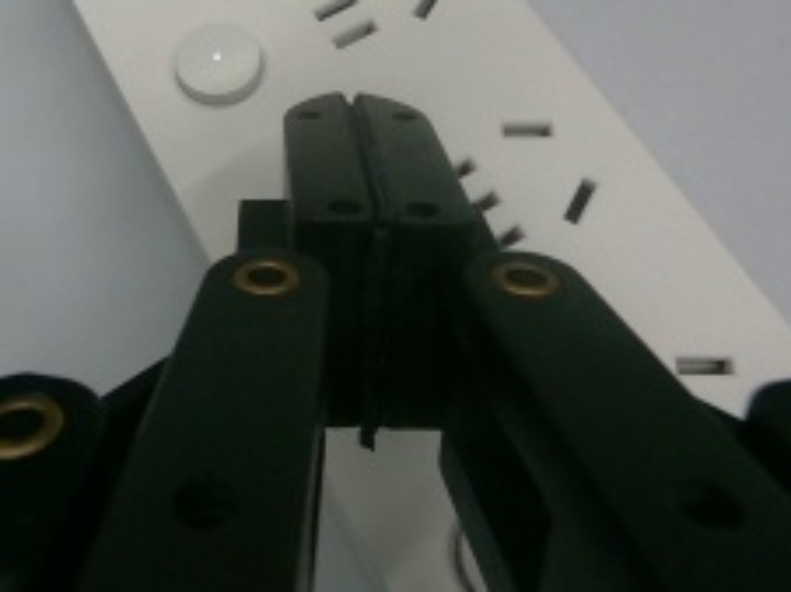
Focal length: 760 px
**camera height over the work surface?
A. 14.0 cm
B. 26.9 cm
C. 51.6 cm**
A. 14.0 cm

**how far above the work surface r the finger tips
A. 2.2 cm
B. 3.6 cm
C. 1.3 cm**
B. 3.6 cm

